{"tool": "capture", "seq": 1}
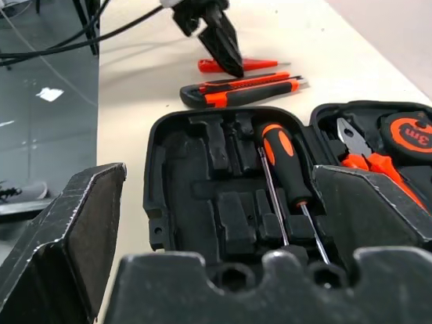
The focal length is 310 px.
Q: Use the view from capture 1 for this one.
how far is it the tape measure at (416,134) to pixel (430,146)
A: 0.6 inches
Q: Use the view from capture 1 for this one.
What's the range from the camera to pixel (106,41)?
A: 16.2 inches
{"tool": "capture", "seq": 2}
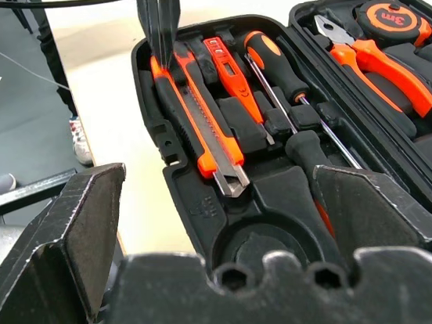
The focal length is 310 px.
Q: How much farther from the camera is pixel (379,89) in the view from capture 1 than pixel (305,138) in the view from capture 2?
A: 5.9 inches
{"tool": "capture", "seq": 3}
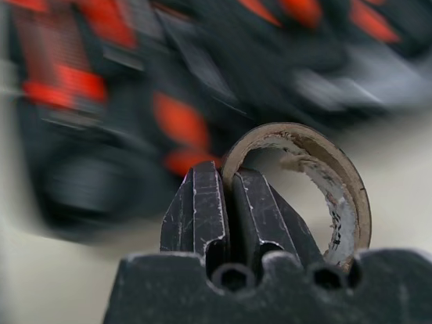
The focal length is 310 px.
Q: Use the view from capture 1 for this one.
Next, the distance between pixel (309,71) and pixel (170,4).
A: 7.1 inches
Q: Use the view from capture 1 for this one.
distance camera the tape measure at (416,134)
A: 11.3 inches
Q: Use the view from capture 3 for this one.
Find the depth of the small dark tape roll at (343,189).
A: 4.3 inches
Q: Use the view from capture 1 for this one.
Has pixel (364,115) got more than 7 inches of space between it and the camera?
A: Yes
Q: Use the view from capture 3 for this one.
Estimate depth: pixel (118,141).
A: 6.6 inches
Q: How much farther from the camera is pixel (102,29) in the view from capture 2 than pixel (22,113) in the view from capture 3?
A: 5.5 inches
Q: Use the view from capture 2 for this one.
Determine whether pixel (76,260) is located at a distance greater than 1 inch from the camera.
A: Yes
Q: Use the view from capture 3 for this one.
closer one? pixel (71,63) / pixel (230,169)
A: Pixel (230,169)
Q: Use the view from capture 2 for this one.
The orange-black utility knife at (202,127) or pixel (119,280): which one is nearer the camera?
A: Pixel (119,280)
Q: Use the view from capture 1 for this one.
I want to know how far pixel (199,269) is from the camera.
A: 2.0 inches
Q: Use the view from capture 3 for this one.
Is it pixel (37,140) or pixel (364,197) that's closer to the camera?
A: Pixel (364,197)
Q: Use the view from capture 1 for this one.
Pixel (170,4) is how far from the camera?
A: 12.7 inches
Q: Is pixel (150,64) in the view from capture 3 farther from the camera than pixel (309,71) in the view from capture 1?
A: No
